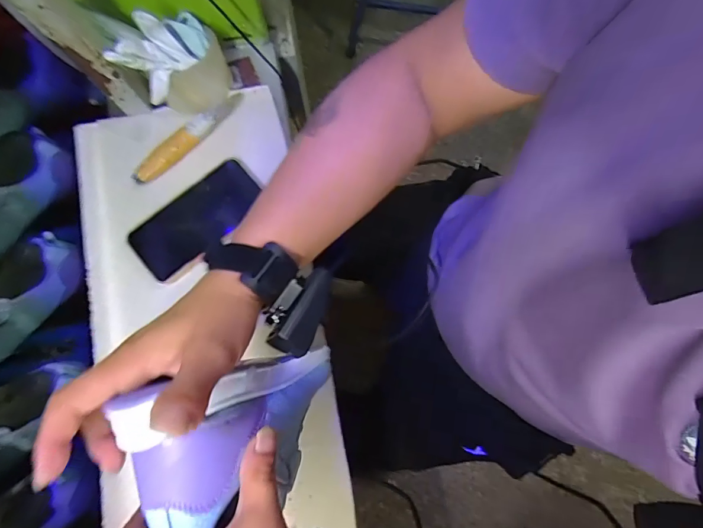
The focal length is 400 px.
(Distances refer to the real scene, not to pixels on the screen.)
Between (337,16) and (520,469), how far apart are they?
65.29 inches

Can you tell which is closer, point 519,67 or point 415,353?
point 519,67

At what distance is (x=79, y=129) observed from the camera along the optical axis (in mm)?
514

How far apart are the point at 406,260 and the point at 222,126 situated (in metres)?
0.323

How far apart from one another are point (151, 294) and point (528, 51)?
0.441 metres

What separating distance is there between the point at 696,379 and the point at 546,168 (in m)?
0.144

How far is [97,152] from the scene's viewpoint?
487 millimetres

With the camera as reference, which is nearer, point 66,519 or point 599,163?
point 599,163

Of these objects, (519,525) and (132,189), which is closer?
(132,189)

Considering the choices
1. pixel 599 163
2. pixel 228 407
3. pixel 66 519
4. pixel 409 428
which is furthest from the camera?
pixel 409 428

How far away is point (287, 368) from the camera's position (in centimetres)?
31.7

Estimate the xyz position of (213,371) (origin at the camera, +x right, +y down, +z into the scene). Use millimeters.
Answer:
(-75, 58, 214)

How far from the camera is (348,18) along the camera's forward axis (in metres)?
1.579

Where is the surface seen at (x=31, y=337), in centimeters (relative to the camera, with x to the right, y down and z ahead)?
(-43.6, 10.0, 53.9)

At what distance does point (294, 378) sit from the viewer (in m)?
0.320

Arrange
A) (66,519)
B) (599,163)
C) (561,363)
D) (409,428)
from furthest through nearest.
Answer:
(409,428), (66,519), (561,363), (599,163)

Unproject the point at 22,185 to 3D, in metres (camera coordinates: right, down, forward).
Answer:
(-0.430, -0.102, 0.516)

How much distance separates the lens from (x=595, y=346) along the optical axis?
254 millimetres

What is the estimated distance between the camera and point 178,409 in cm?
18.9

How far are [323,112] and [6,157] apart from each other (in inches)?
18.74

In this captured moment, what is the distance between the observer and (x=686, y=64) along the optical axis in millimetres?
183

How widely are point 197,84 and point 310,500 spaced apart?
1.653ft

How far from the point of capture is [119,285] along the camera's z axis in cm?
47.1
